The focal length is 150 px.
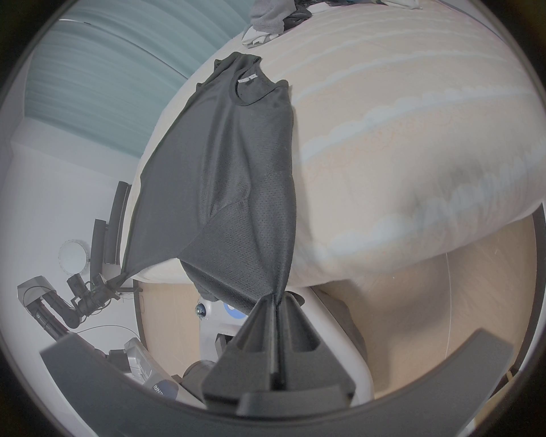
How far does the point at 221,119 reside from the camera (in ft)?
0.61

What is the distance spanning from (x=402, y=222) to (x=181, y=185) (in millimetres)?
283

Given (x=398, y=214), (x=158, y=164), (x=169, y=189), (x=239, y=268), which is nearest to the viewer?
(x=398, y=214)

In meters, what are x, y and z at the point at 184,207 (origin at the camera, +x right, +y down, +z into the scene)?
(-0.130, -0.018, 0.199)

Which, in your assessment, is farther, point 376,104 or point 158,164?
point 158,164

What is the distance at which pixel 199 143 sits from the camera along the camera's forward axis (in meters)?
0.22

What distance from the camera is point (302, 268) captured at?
10.9cm

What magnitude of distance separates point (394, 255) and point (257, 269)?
0.329ft

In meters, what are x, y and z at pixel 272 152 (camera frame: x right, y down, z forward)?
(-0.001, -0.056, 0.117)

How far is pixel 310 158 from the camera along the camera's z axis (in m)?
0.11

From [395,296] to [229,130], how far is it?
22.56 inches

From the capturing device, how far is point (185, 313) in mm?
870

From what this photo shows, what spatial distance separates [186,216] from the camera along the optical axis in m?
0.19

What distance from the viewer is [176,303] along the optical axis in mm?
958

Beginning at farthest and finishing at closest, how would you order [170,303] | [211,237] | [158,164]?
[170,303] > [158,164] > [211,237]

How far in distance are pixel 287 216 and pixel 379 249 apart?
66mm

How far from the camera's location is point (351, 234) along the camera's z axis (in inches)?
3.48

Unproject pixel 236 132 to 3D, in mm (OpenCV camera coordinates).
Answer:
(-45, -106, 162)

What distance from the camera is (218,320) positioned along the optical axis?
0.35 metres

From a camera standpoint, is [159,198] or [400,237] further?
[159,198]

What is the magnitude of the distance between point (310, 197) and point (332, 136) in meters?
0.05

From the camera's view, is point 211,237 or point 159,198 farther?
point 159,198
